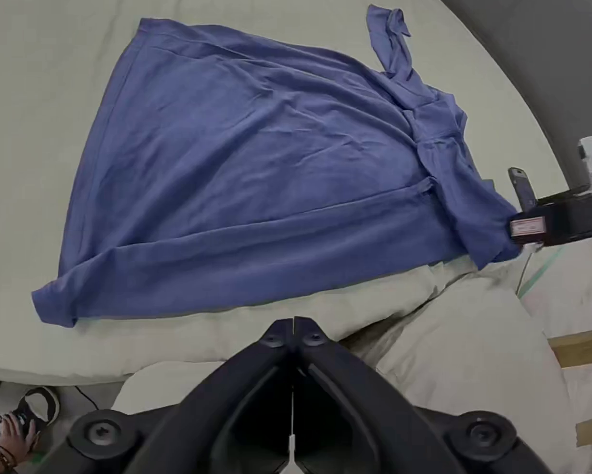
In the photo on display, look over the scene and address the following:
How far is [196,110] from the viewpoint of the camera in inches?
10.16

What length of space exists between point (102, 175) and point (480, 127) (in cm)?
62.7

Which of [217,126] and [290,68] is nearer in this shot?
[217,126]

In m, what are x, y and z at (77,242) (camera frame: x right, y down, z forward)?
(-0.186, 0.011, 0.187)

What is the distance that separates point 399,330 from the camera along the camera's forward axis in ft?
0.968

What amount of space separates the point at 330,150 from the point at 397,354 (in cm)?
24.6

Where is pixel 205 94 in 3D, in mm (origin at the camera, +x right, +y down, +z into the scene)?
(-103, -158, 267)

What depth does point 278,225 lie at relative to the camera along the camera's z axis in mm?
246

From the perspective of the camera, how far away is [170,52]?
26.9 centimetres

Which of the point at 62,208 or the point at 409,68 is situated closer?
the point at 62,208

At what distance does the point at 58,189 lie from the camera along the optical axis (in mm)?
191

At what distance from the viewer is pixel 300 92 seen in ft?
1.018

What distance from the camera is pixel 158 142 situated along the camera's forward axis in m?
0.235

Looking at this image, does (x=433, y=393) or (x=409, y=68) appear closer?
(x=433, y=393)

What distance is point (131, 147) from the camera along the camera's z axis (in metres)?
0.224

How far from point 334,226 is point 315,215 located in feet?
0.075

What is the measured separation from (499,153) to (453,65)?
0.855 ft

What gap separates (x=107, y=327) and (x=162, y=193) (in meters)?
0.127

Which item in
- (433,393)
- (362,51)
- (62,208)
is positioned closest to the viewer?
(62,208)

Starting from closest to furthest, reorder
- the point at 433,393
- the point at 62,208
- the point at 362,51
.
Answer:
the point at 62,208
the point at 433,393
the point at 362,51

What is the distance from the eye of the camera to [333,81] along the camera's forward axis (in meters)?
0.338

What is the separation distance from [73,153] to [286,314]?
0.849 feet

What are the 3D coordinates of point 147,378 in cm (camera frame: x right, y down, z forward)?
(-11.3, 11.5, 17.8)
